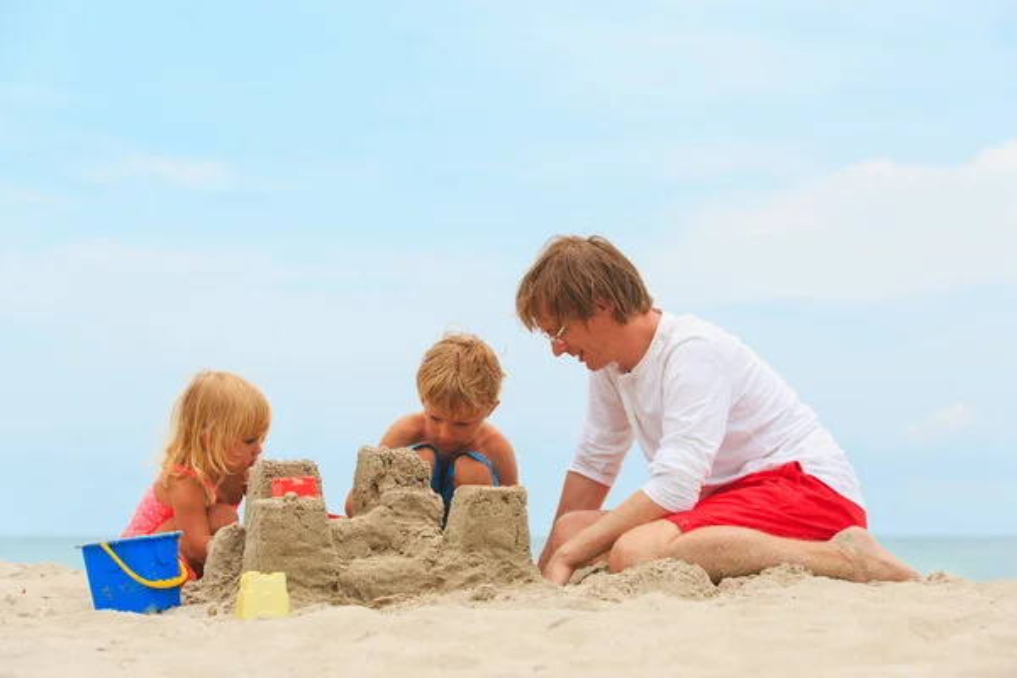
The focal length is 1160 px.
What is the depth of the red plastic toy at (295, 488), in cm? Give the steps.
Opposite edges: (270, 487), (318, 487)
Real size ≈ 18.0 cm
Size in pixels = 318 - 270 = 48 px
Distance = focal length * real size / size in pixels = 1160 * 18.0 / 48 = 435.0 cm
